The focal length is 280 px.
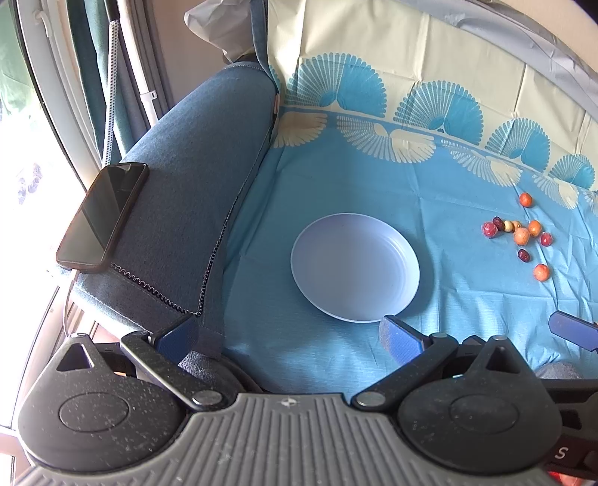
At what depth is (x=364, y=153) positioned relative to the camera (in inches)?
23.74

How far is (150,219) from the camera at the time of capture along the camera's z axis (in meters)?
0.29

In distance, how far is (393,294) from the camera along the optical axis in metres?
0.38

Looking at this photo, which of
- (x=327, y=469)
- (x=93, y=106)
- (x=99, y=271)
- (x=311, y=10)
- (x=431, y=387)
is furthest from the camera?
(x=93, y=106)

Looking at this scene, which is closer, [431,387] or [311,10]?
[431,387]

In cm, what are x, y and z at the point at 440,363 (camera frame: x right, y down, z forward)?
(4.8, 3.6, 7.4)

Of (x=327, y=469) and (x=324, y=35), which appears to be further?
(x=324, y=35)

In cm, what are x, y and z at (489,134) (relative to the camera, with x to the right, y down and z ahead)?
(55.9, -32.6, 58.7)

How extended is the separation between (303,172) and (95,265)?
0.43 meters

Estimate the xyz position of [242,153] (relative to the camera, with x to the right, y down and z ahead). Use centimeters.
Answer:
(-8.7, -17.3, 47.3)

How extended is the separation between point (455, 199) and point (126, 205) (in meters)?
0.59

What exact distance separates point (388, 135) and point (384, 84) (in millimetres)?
135

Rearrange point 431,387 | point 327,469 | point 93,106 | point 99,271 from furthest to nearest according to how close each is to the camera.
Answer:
1. point 93,106
2. point 99,271
3. point 431,387
4. point 327,469

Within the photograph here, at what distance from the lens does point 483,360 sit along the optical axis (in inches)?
2.71

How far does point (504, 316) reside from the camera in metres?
0.35

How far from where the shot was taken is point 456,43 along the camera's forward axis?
45.4cm

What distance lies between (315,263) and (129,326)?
269 mm

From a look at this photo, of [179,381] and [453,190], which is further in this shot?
[453,190]

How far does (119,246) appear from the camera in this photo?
253mm

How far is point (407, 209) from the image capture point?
1.638 feet

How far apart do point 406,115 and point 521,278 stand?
484mm

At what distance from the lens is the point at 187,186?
13.39 inches

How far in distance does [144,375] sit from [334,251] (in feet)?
1.24
